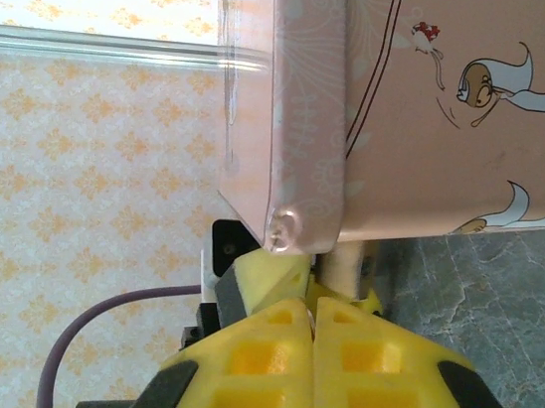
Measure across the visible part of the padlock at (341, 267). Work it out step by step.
Physical span ≈ 2.0 cm
Opposite edges: (320, 265), (360, 270)
Span in pixels = √((360 − 320)² + (270 − 265)²) = 40 px
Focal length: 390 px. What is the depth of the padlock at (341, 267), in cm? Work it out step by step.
Distance = focal length × physical span / span in pixels = 390 × 2.0 / 40 = 19.5 cm
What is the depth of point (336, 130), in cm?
8.8
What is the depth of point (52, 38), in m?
0.701
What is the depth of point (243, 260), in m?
0.184
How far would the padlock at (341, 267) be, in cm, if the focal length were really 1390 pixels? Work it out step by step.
Distance = focal length × physical span / span in pixels = 1390 × 2.0 / 40 = 69.5 cm
